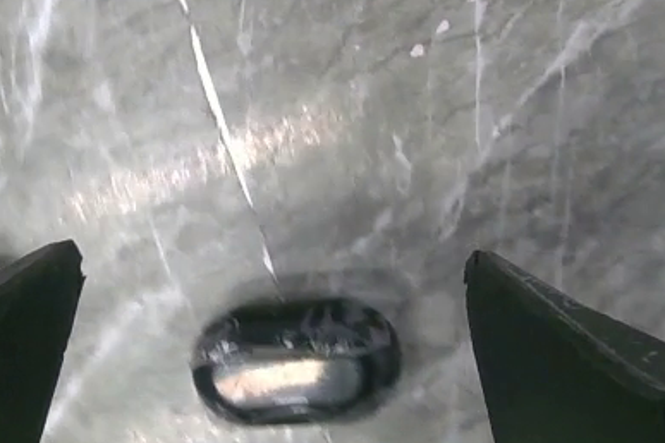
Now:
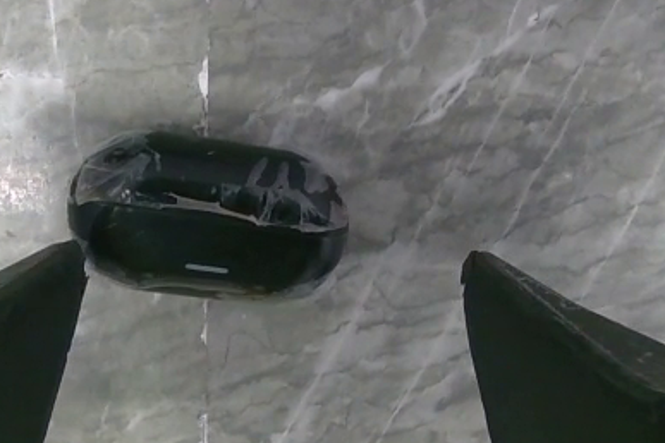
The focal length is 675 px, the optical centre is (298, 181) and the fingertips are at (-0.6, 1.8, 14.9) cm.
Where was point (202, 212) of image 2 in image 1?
[272, 356]
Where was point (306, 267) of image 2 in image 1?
[371, 382]
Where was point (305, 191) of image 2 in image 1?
[345, 323]
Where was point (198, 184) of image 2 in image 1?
[267, 337]
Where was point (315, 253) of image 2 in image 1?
[372, 369]
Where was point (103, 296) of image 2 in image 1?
out of view
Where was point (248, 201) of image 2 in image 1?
[304, 341]
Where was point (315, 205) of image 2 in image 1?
[356, 332]
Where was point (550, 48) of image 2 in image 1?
[522, 147]
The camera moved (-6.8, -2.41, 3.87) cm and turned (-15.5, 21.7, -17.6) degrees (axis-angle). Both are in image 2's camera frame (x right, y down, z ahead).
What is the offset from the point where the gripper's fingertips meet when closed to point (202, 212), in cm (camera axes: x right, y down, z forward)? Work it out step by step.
Same point in image 1: (272, 356)
Lens distortion: small
Corrected for the turn = (272, 356) rotated by (15.5, -21.7, 17.6) degrees = (-22, 120)
Shift in x = -22 - 202 = -224 px
Pixels from centre = -22 - 298 = -320 px
Depth = (focal length * move right - pixels from centre * move ahead) / shift = (675 * (-6.8) - (-320) * 3.87) / (-224) = (-4590 - (-1238.4)) / (-224) = -3351.6 / (-224) = 15.0 cm
Right of the camera = (x - centre x) * depth / focal length = (202 - 298) * 15.0 / 675 = -2.1 cm
Down from the camera = (y - centre y) * depth / focal length = (212 - 181) * 15.0 / 675 = 0.7 cm
Offset = (right, down, depth) - fingertips = (-2.1, 0.7, 15.0) - (-0.6, 1.8, 14.9) = (-1.5, -1.1, 0.1) cm
Between the fingers? maybe
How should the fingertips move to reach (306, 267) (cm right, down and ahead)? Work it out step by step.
Same point in image 1: (371, 382)
Lens distortion: small
Corrected for the turn = (371, 382) rotated by (15.5, -21.7, 17.6) degrees = (78, 172)
Shift in x = 78 - 306 = -228 px
Pixels from centre = 78 - 298 = -220 px
Depth = (focal length * move right - pixels from centre * move ahead) / shift = (675 * (-6.8) - (-220) * 3.87) / (-228) = (-4590 - (-851.4)) / (-228) = -3738.6 / (-228) = 16.4 cm
Right of the camera = (x - centre x) * depth / focal length = (306 - 298) * 16.4 / 675 = 0.2 cm
Down from the camera = (y - centre y) * depth / focal length = (267 - 181) * 16.4 / 675 = 2.1 cm
Offset = (right, down, depth) - fingertips = (0.2, 2.1, 16.4) - (-0.6, 1.8, 14.9) = (0.8, 0.3, 1.5) cm
Between the fingers? maybe
